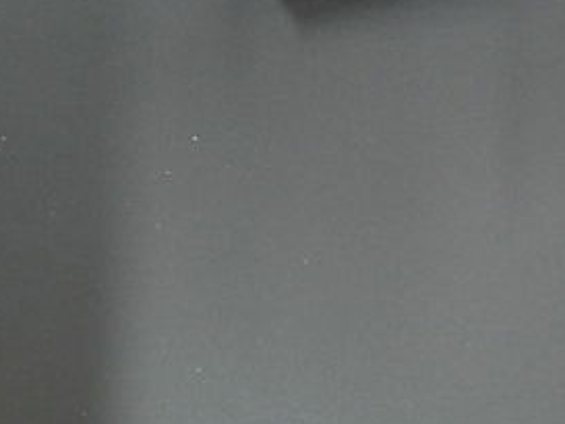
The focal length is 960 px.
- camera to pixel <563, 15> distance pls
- about 35.5 centimetres
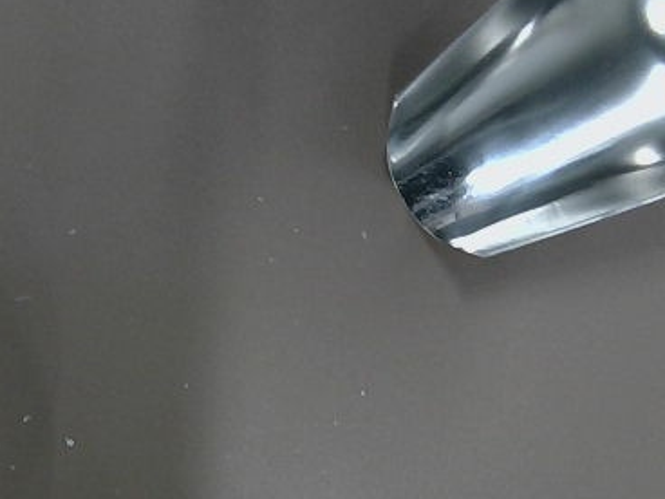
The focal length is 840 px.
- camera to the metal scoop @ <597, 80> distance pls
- about 31.3 centimetres
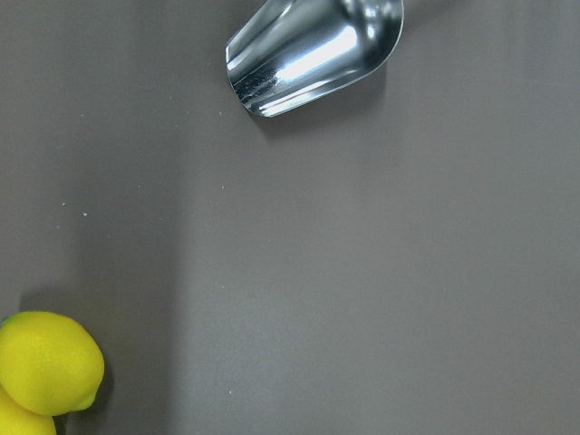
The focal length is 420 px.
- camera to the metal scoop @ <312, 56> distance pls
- about 34.1 centimetres
